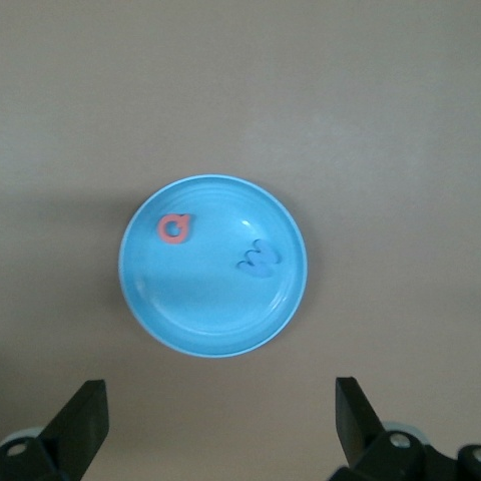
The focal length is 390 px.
[request] How far ahead of the fingertips is the blue plate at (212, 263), measured along the gripper's pointing direction (inches)?
[reply] 10.5
[request] Need the left-right offset of the blue plate wrt the fingertips. Give it in inches. Use signs: + is right.
[reply] -1.0
